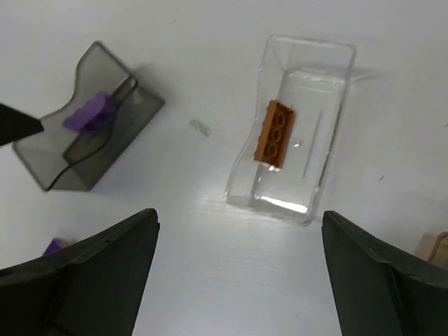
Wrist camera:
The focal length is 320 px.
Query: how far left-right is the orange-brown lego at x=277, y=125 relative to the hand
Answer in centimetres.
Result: 3.2 centimetres to the right, more or less.
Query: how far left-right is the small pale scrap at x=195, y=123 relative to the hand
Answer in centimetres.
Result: 6.0 centimetres to the left, more or less.
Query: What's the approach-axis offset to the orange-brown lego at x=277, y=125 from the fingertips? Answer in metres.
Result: About 0.169 metres, forward only.
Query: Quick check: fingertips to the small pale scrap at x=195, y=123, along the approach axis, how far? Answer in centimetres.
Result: Roughly 20.9 centimetres ahead of the tips.
